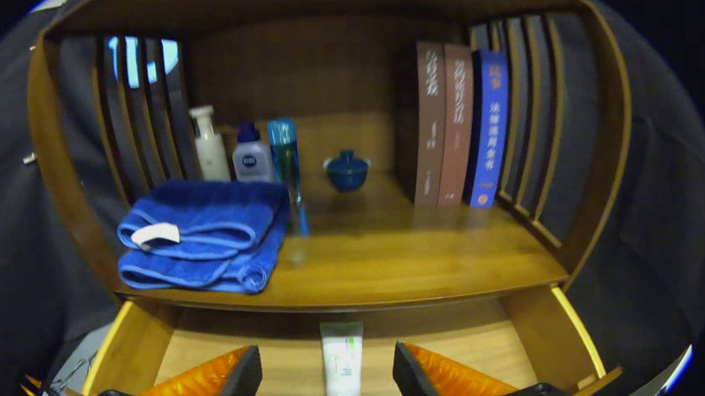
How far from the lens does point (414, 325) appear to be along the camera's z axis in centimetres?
31.7

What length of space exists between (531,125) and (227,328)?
51.6 centimetres

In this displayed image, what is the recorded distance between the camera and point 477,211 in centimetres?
38.3

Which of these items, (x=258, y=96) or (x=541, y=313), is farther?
(x=258, y=96)

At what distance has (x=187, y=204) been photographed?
287 millimetres

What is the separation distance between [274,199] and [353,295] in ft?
0.508

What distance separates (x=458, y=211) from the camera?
1.258 ft

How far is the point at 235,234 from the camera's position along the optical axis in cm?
25.1

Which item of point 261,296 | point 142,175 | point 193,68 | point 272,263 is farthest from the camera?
point 193,68

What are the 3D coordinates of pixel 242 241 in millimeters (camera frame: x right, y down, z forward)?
(-106, 47, 249)

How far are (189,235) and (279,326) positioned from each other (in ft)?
0.589

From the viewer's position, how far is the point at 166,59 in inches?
13.72

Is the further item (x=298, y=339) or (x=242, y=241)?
(x=298, y=339)

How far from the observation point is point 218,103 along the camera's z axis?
456mm

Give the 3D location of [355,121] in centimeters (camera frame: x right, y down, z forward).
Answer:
(0.8, -16.4, 49.7)

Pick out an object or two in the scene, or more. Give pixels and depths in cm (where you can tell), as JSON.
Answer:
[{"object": "drawer", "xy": [545, 335], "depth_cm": 22.9}, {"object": "folded blue towel", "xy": [202, 235], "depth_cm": 24.6}, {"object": "blue cap", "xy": [248, 132], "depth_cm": 39.2}, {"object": "countertop", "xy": [387, 262], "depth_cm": 28.1}, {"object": "small blue lidded cup", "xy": [346, 170], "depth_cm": 41.8}, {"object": "cabinet", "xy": [611, 157]}]

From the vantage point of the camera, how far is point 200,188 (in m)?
0.317

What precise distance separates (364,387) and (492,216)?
311mm
